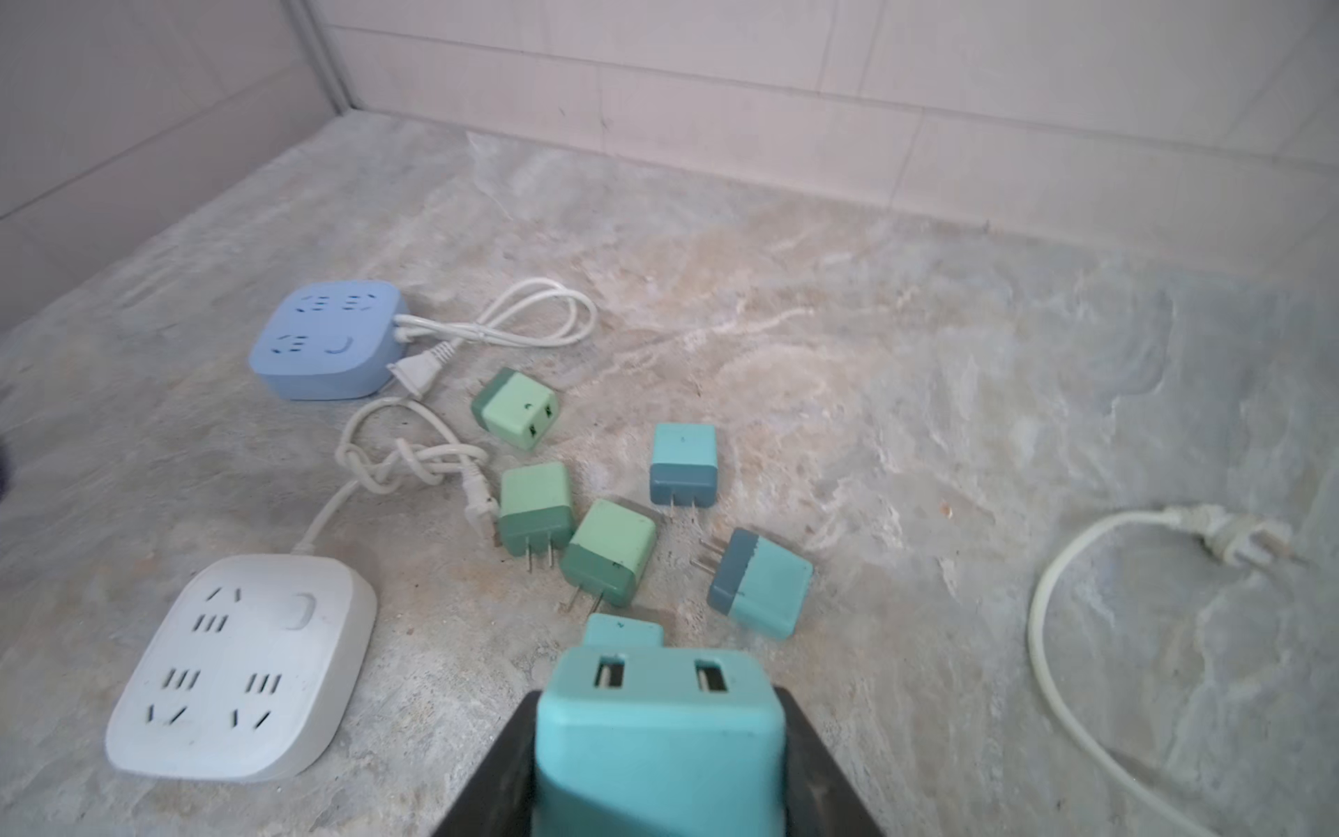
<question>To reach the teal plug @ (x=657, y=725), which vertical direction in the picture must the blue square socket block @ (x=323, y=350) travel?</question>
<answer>Down.</answer>
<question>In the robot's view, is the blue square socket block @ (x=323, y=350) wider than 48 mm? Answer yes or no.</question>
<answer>Yes.</answer>
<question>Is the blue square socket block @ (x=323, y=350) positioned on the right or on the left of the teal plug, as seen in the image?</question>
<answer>Left.</answer>
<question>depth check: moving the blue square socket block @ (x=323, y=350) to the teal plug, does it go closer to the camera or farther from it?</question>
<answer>Closer.</answer>
